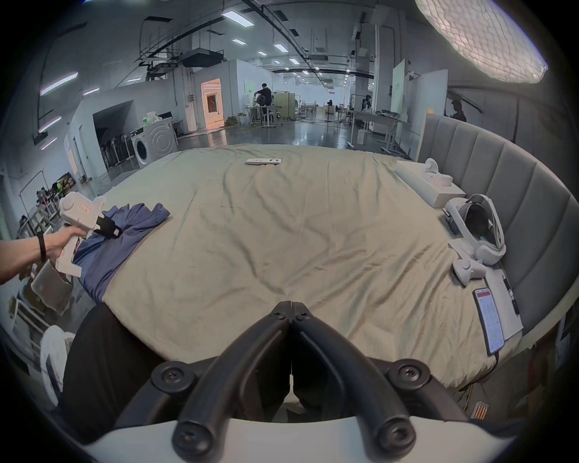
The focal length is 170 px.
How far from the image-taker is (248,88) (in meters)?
5.21

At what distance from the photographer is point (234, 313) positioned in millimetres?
237

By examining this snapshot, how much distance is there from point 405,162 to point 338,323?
2.513 feet

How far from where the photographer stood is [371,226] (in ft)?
1.28

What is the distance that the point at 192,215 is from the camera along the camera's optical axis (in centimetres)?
42.7

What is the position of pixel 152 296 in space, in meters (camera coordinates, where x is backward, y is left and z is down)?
(-0.242, 0.259, 0.121)

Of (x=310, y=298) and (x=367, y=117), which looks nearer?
(x=310, y=298)

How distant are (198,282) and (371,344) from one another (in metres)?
0.30

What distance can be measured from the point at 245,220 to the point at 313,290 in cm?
23.3

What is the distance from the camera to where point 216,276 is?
11.25 inches

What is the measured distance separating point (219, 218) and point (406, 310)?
1.487 feet

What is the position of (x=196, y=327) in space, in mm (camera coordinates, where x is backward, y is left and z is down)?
(-213, 143, 147)

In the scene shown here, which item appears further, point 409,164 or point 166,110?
point 166,110

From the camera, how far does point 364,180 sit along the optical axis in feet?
1.95

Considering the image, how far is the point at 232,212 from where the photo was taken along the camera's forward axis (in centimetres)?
43.1

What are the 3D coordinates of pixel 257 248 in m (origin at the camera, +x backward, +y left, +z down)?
(-0.339, 0.065, 0.033)

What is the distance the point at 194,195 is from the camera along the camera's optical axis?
0.52m

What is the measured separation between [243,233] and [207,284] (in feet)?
0.46

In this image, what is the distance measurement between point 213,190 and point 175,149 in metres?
2.75

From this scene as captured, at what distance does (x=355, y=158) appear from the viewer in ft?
2.67

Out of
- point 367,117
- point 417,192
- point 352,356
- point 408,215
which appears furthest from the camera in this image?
point 367,117

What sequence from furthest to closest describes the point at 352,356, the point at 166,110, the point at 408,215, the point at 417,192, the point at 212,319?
the point at 166,110 > the point at 417,192 > the point at 408,215 > the point at 212,319 > the point at 352,356

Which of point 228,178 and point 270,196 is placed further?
point 228,178
